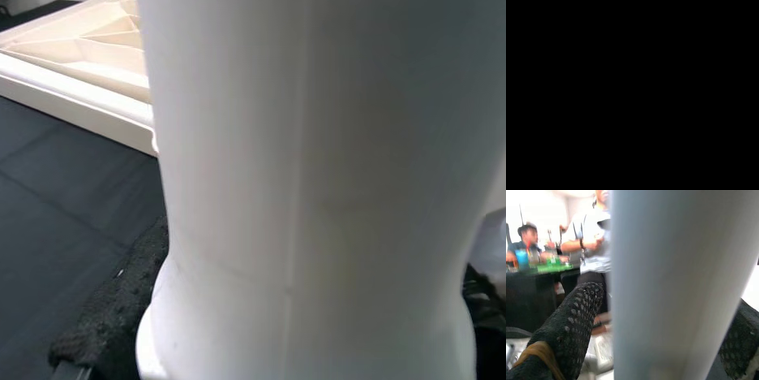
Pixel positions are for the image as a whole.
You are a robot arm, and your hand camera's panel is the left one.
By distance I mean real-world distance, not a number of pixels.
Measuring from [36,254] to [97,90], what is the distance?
0.642 ft

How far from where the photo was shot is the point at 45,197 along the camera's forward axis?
0.280 m

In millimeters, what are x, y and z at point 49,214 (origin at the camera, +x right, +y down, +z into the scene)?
(-164, 20, 263)

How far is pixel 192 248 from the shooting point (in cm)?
6.2

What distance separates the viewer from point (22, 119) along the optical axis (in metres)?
0.376

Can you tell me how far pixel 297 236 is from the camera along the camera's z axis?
0.052 metres

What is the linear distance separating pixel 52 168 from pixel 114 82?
0.114 meters

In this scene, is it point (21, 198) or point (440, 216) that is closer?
point (440, 216)

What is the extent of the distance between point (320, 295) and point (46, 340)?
0.199 meters

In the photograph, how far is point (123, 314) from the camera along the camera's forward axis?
2.37 inches

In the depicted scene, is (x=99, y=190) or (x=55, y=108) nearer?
(x=99, y=190)

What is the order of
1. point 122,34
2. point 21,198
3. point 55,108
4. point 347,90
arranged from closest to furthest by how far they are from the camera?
point 347,90, point 21,198, point 55,108, point 122,34

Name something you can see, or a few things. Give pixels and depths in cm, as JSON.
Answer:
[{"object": "leg", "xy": [317, 191], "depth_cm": 4.9}]

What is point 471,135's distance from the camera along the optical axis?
0.050 meters

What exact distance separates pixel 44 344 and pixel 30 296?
0.039 metres

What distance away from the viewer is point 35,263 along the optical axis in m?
0.230

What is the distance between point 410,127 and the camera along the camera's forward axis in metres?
0.045

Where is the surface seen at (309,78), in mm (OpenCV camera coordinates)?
(7, -15, 43)
